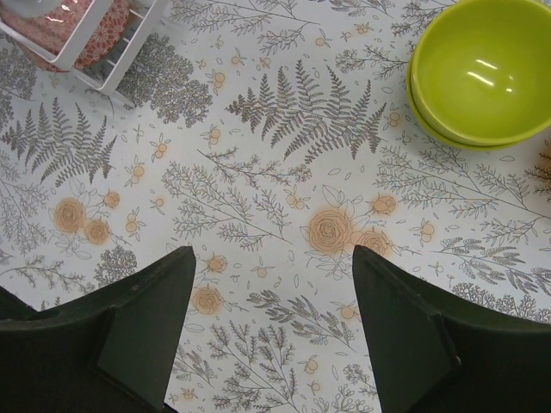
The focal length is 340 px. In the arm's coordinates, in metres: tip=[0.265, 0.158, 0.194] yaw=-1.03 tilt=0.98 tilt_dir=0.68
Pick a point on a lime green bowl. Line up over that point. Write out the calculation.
Lime green bowl: pixel (480, 64)
Where the gripper would land: (311, 248)
Error right in the image ≈ 0.142 m
Error up in the image ≈ 0.151 m
Image right, in the arm's axes = (cos(yaw), sin(yaw)) = (cos(-1.03), sin(-1.03)) = (0.515, -0.857)
Image up, in the arm's axes = (-sin(yaw), cos(yaw)) = (0.857, 0.515)
Move = error right * image right + error up * image up = 0.142 * (0.515, -0.857) + 0.151 * (0.857, 0.515) = (0.203, -0.044) m
New position = tip + move = (0.265, 0.158) + (0.203, -0.044) = (0.468, 0.114) m
Length of the move = sqrt(0.203^2 + (-0.044)^2) = 0.208 m
Lined up to begin with (within 0.02 m)? 0.208 >= 0.02, so no
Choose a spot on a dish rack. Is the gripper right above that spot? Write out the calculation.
Dish rack: pixel (148, 15)
Where the gripper would land: (311, 248)
Error right in the image ≈ -0.145 m
Error up in the image ≈ 0.215 m
Image right, in the arm's axes = (cos(yaw), sin(yaw)) = (cos(-1.03), sin(-1.03)) = (0.515, -0.857)
Image up, in the arm's axes = (-sin(yaw), cos(yaw)) = (0.857, 0.515)
Move = error right * image right + error up * image up = -0.145 * (0.515, -0.857) + 0.215 * (0.857, 0.515) = (0.110, 0.235) m
New position = tip + move = (0.265, 0.158) + (0.110, 0.235) = (0.375, 0.393) m
Length of the move = sqrt(0.110^2 + 0.235^2) = 0.259 m
Lined up (within 0.02 m)? 0.259 >= 0.02, so no
